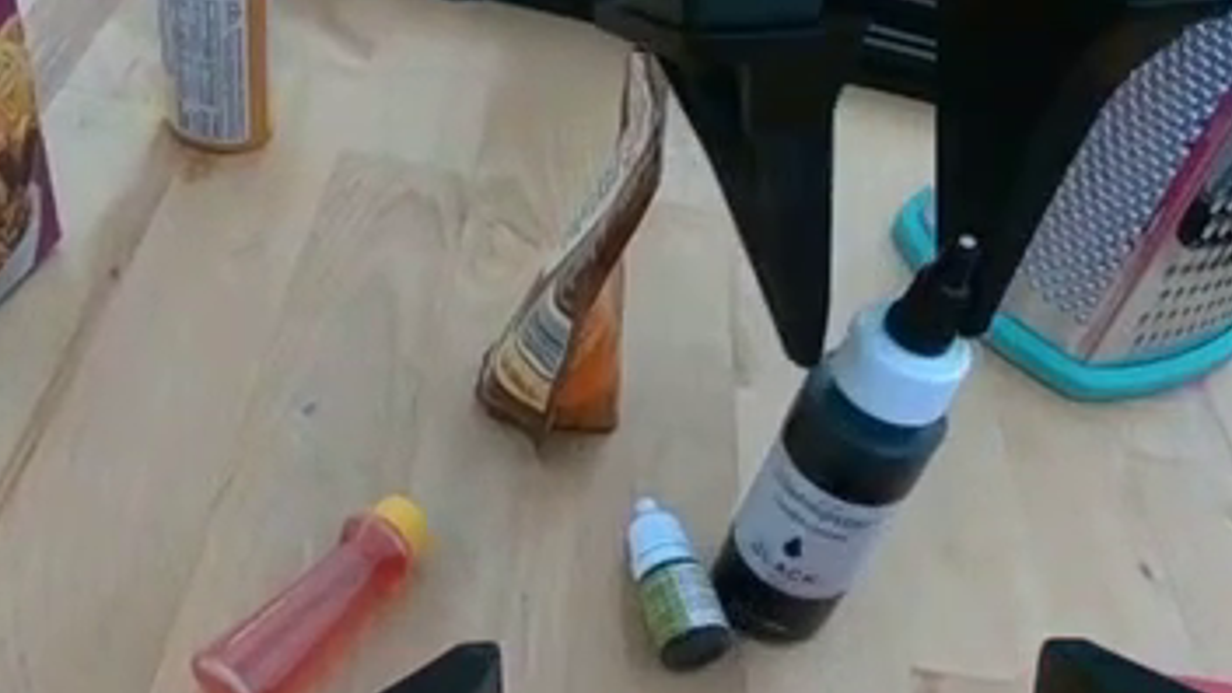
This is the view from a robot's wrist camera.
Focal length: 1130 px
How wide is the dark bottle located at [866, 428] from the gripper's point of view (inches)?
1.3

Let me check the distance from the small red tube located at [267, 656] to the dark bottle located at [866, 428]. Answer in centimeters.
14.4

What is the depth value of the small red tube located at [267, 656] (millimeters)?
252

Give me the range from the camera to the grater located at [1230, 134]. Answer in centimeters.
34.4

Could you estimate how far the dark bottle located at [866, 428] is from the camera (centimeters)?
25.9

